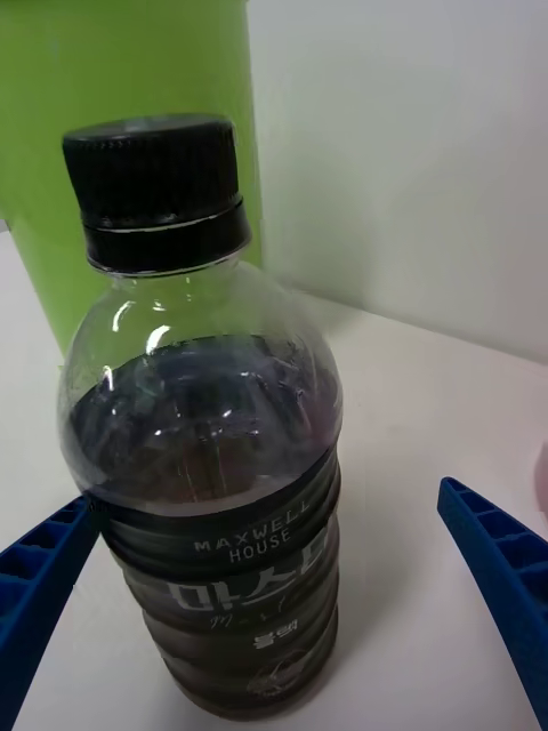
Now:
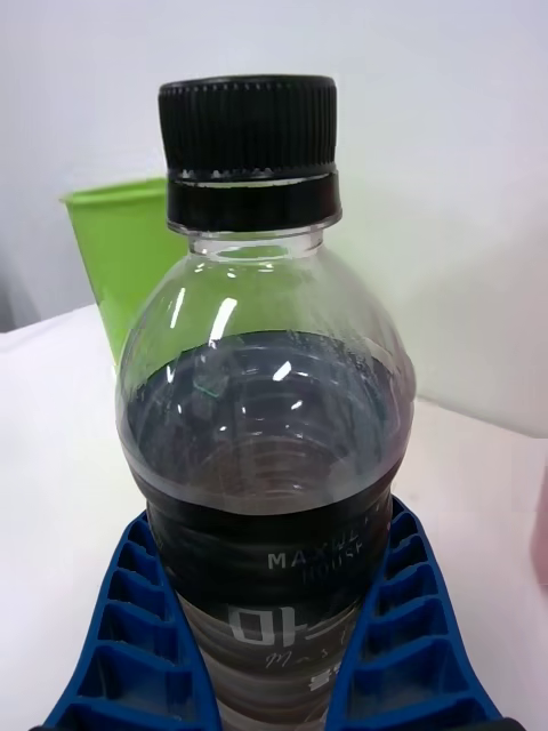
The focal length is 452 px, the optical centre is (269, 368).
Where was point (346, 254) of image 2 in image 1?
[317, 145]
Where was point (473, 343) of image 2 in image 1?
[464, 252]
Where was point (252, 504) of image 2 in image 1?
moved
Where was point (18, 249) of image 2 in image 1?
out of view
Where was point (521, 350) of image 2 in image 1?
[520, 258]
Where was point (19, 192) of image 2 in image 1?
out of view
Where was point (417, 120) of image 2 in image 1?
out of view
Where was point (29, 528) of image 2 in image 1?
out of view
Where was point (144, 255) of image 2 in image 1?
[33, 98]
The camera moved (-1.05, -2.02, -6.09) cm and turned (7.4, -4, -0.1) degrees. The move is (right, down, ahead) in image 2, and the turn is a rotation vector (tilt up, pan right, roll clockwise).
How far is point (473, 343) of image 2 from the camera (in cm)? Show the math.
Match in image 1: (464, 252)
Lens distortion: small
Without the rotation = (464, 252) rotated by (-7.4, 4, 0.1) degrees = (497, 310)
Disparity in y = 310 - 343 = -33 px
Pixels from centre = 310 - 368 = -58 px
Depth = (focal length · move down - pixels from centre · move ahead) / disparity = (452 · (-2.02) - (-58) · (-6.09)) / (-33) = (-913.04 - 353.22) / (-33) = -1266.26 / (-33) = 38.4 cm
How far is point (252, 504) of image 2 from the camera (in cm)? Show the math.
Match in image 1: it moved, so can't triangulate
Depth ≈ 8.6 cm
